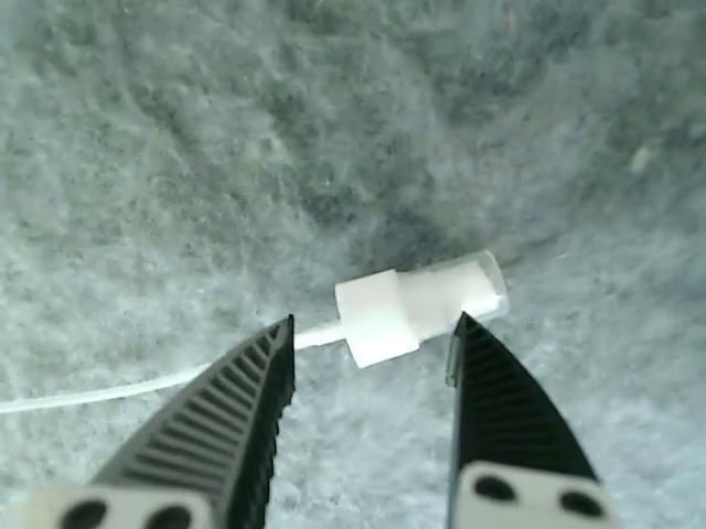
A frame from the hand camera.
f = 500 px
**Question:** Point (29, 367) or point (388, 316): which one is nearer the camera? Reply in plain English.
**Answer:** Of the two, point (29, 367) and point (388, 316), the one nearest the camera is point (388, 316).

**Question:** From where the camera is, is point (193, 422) the more distant one compared to point (22, 410)? (Y/N)
**Answer:** N

**Question:** Checking: how far is point (384, 109) from my camera right now? Round it. Reply in plain English.
**Answer:** Point (384, 109) lies at roughly 12 cm from the camera.

**Question:** Tell me how far it is between point (464, 54) and point (193, 422). Round it. Reply in plain English.
**Answer:** The segment joining point (464, 54) and point (193, 422) has a length of 9 cm.

**Question:** What depth would a depth sensor at the camera report for point (464, 54)? Round it. Reply in plain English.
**Answer:** The distance between the camera and point (464, 54) comes out to 11 cm.

